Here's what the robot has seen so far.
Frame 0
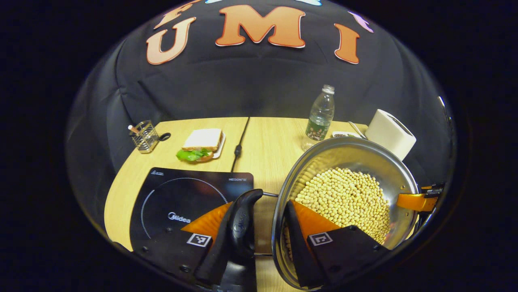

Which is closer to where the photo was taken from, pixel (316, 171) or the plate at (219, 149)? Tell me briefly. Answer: It's pixel (316, 171).
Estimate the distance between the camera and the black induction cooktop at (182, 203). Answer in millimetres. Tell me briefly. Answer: 183 mm from the camera.
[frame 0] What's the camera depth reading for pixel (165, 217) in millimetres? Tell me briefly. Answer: Roughly 150 mm from the viewpoint.
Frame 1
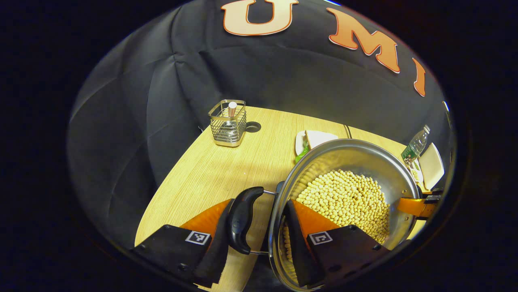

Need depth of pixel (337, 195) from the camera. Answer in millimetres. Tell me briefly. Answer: About 157 mm.
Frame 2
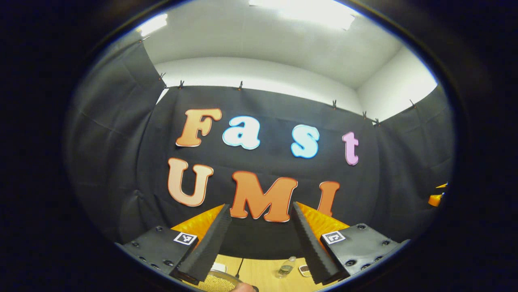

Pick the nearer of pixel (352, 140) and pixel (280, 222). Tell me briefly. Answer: It looks like pixel (280, 222) is nearer.
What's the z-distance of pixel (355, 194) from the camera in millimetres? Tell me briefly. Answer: It's 482 mm away.
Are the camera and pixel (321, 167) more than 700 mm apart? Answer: no
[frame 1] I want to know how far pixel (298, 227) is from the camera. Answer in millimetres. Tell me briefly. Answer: Estimated at 80 mm.
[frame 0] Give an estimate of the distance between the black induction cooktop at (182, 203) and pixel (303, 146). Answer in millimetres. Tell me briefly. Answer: Roughly 364 mm.
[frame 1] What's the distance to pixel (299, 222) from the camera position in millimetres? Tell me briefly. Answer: 85 mm.
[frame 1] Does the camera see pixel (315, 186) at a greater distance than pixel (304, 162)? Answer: yes
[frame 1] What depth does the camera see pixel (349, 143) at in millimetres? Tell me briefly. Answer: 165 mm from the camera.
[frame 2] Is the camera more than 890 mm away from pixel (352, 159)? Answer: no
